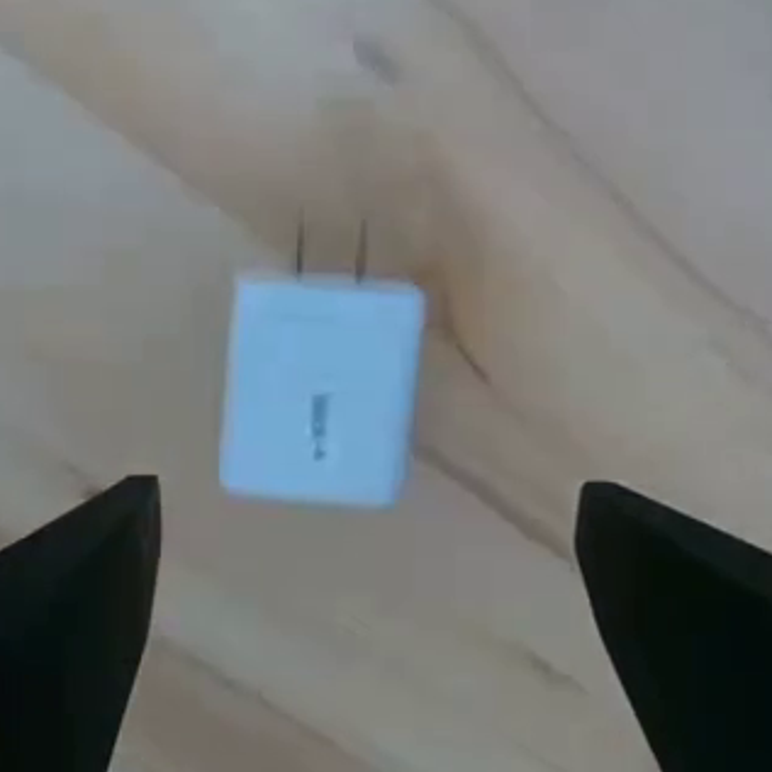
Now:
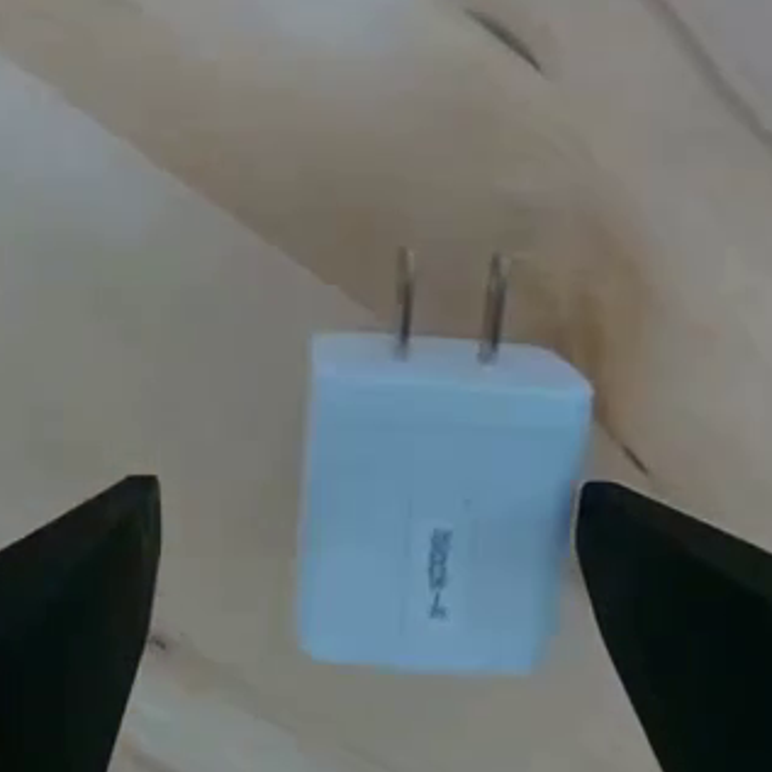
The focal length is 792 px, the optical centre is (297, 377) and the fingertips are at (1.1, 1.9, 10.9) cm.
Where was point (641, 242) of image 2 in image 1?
[473, 207]
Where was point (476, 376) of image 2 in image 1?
[349, 293]
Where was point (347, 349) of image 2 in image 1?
[260, 274]
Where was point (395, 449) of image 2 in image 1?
[290, 337]
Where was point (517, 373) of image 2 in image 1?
[375, 289]
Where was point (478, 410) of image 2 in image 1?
[350, 316]
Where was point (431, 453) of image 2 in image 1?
[314, 340]
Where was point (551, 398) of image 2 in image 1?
[395, 302]
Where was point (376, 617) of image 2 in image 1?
[277, 459]
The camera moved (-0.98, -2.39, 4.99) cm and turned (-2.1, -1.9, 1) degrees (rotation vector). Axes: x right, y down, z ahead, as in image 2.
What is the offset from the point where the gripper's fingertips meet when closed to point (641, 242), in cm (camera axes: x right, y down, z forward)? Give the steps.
Match in image 1: (473, 207)
Lens distortion: small
Corrected for the turn = (473, 207) rotated by (2.1, 1.9, -1) degrees = (499, 172)
Parallax in x = 499 - 641 = -142 px
Pixels from centre = 499 - 297 = 202 px
Depth = (focal length * move right - pixels from centre * move ahead) / parallax = (792 * (-0.98) - 202 * 4.99) / (-142) = (-776.16 - 1007.98) / (-142) = -1784.14 / (-142) = 12.6 cm
Right of the camera = (x - centre x) * depth / focal length = (641 - 297) * 12.6 / 792 = 5.5 cm
Down from the camera = (y - centre y) * depth / focal length = (242 - 377) * 12.6 / 792 = -2.1 cm
Offset = (right, down, depth) - fingertips = (5.5, -2.1, 12.6) - (1.1, 1.9, 10.9) = (4.4, -4.0, 1.7) cm
If I closed now, would that point be between the fingertips? no
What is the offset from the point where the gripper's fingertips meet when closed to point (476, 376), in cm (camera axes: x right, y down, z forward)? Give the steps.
Match in image 1: (349, 293)
Lens distortion: small
Corrected for the turn = (349, 293) rotated by (2.1, 1.9, -1) degrees = (374, 262)
Parallax in y = 262 - 376 = -114 px
Pixels from centre = 262 - 377 = -115 px
Depth = (focal length * move down - pixels from centre * move ahead) / parallax = (792 * (-2.39) - (-115) * 4.99) / (-114) = (-1892.88 - (-573.85)) / (-114) = -1319.03 / (-114) = 11.6 cm
Right of the camera = (x - centre x) * depth / focal length = (476 - 297) * 11.6 / 792 = 2.6 cm
Down from the camera = (y - centre y) * depth / focal length = (376 - 377) * 11.6 / 792 = 0.0 cm
Offset = (right, down, depth) - fingertips = (2.6, 0.0, 11.6) - (1.1, 1.9, 10.9) = (1.5, -1.9, 0.7) cm
If I closed now, would that point be between the fingertips? maybe
